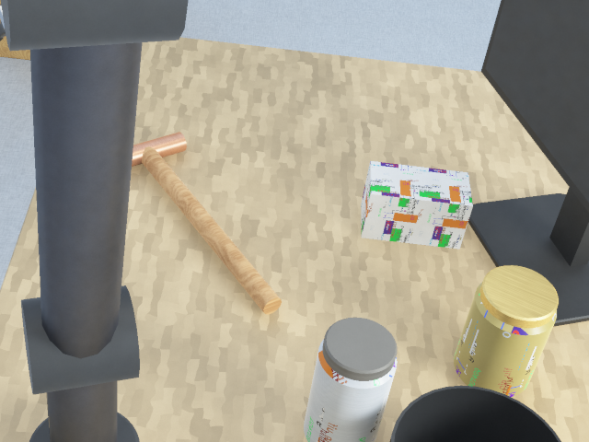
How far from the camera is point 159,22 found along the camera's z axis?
50.7 cm

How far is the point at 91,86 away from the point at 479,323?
0.614 m

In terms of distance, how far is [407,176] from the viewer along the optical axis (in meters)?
1.254

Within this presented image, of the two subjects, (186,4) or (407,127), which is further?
(407,127)

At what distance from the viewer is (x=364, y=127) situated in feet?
4.756

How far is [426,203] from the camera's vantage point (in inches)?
48.25

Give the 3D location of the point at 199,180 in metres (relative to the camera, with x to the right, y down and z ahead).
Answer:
(-0.126, -0.054, 1.317)

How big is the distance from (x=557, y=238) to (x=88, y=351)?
698 mm

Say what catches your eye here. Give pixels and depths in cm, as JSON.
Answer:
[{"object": "jar", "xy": [506, 330], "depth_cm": 102.4}, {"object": "hammer", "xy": [202, 217], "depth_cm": 122.6}]

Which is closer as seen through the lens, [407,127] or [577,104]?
[577,104]

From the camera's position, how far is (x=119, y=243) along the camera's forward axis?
0.701m

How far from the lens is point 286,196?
4.308ft

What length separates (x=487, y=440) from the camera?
3.350 feet

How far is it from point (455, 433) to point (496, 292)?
0.151 m

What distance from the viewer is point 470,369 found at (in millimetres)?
1084

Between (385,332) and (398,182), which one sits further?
(398,182)

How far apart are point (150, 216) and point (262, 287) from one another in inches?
7.75

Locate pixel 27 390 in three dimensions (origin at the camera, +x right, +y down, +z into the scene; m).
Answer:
(-0.277, 0.176, 1.032)
